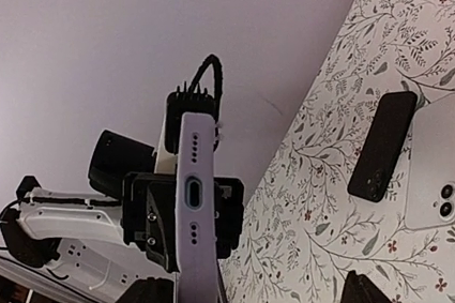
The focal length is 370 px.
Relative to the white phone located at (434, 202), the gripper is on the left.
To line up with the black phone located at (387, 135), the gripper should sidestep right.
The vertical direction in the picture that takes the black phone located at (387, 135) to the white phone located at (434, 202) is down.
